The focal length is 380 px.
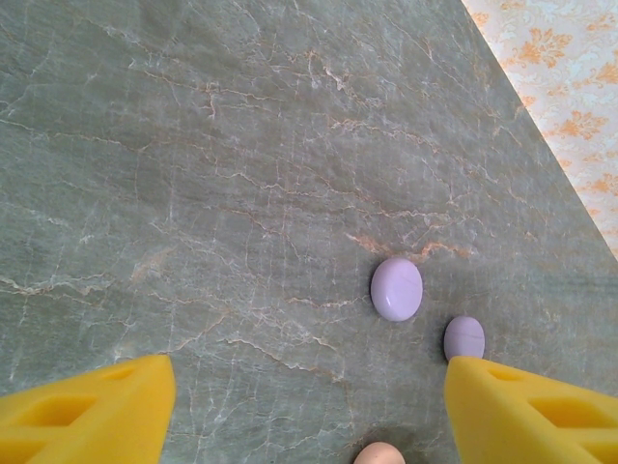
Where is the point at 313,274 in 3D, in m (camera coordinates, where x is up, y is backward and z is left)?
(-0.028, -0.263, -0.006)

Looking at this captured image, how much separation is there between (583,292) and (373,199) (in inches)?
19.41

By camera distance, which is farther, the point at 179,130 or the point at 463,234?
the point at 463,234

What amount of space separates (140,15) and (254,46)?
0.231 ft

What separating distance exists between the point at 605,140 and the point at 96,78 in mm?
630

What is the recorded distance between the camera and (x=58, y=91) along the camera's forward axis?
0.583 ft

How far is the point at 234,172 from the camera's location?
23.1 centimetres

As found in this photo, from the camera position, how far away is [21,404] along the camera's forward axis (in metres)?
0.065

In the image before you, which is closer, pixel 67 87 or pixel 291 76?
pixel 67 87

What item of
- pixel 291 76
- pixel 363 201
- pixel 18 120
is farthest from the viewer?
pixel 363 201

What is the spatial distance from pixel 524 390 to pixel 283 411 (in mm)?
199

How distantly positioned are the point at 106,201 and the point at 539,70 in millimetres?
523

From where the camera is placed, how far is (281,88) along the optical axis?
10.08 inches

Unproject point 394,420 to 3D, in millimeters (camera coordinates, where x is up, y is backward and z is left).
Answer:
(-152, -306, -73)

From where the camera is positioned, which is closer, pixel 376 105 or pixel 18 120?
pixel 18 120

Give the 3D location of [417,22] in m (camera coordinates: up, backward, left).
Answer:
(0.200, -0.359, -0.108)

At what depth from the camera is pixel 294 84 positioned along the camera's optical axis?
0.864 ft

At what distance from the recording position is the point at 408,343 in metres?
0.322

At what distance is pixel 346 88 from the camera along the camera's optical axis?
0.294 m

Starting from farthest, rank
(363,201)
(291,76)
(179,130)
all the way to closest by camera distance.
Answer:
1. (363,201)
2. (291,76)
3. (179,130)

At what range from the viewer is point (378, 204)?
1.013 feet

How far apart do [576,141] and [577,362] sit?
1.069 ft

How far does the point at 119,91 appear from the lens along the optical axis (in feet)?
0.636
